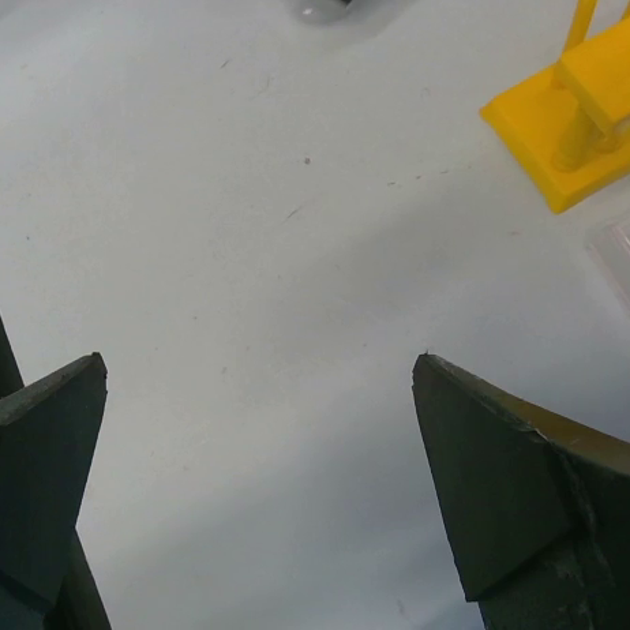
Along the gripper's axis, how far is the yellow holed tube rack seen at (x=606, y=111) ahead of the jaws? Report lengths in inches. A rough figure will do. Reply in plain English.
The yellow holed tube rack is 5 inches ahead.

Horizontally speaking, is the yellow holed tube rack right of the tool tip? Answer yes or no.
Yes.

